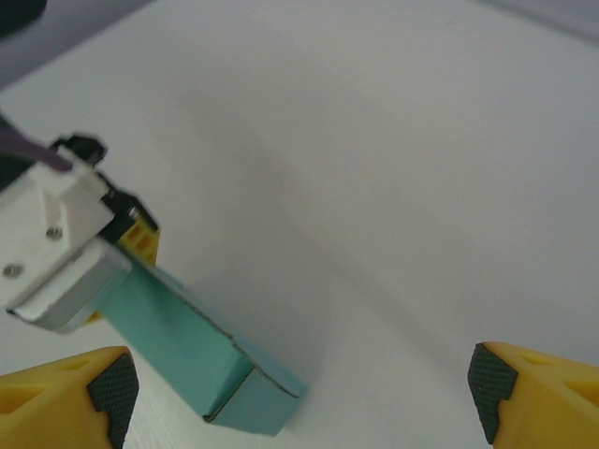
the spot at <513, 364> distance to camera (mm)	77
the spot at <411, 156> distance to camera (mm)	372
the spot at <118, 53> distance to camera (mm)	577
